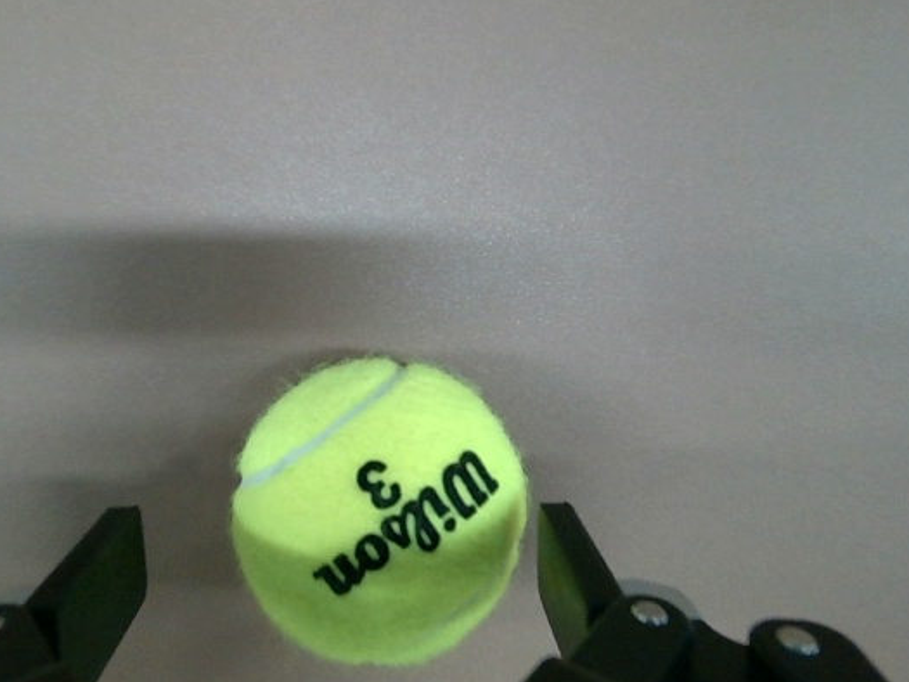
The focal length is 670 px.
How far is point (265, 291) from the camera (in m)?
0.187
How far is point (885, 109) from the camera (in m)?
0.202
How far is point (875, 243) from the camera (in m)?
0.202
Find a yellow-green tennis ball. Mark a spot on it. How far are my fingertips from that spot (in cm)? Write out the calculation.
Where the fingertips would meet: pixel (341, 518), depth ≈ 16.4 cm
Yellow-green tennis ball: pixel (378, 506), depth ≈ 14.4 cm
Forward = object depth - fingertip depth = 14.4 - 16.4 = -2.0 cm
Right of the fingertips ≈ 0.9 cm
Down from the fingertips ≈ -1.0 cm
Distance = √(forward² + right² + down²) = √((-2.0)² + 0.9² + (-1.0)²) = 2.4 cm
